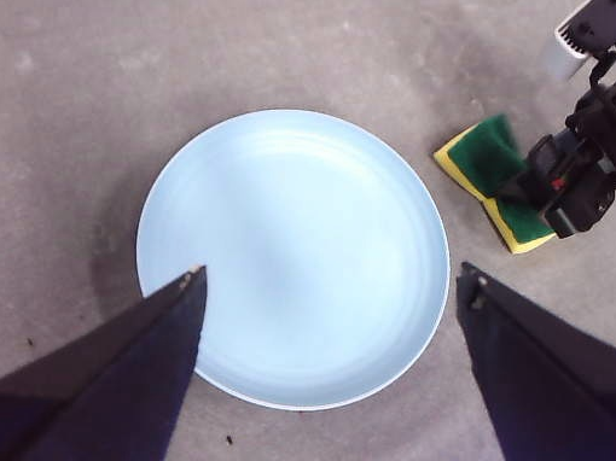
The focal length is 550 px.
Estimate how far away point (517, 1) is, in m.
0.571
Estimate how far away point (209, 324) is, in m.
0.338
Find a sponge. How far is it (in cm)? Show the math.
Pixel: (481, 158)
Opposite edges: (466, 130), (526, 250)
Size in pixels = √((526 - 466)² + (250 - 130)²) = 134 px
Actual size ≈ 10.1 cm
Distance from the camera = focal length × actual size / size in pixels = 550 × 10.1 / 134 = 41.5 cm
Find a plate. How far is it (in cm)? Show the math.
Pixel: (314, 228)
Opposite edges: (209, 129), (383, 386)
Size in pixels = √((383 - 209)² + (386 - 129)²) = 310 px
Actual size ≈ 20.0 cm
Distance from the camera = focal length × actual size / size in pixels = 550 × 20.0 / 310 = 35.5 cm
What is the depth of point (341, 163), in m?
0.412
